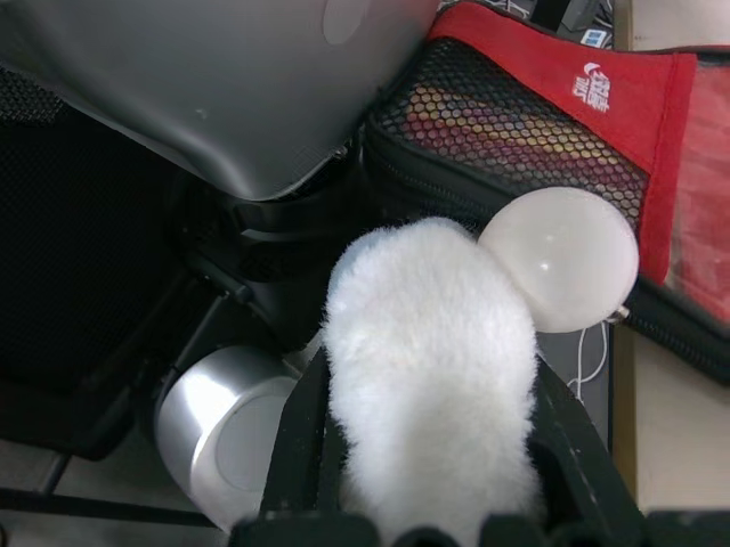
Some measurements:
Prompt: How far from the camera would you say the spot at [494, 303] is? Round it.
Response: ~3 inches

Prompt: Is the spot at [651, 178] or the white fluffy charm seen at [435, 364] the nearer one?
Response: The white fluffy charm seen at [435, 364]

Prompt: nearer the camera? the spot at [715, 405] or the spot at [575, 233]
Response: The spot at [575, 233]

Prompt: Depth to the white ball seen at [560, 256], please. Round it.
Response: ~3 inches

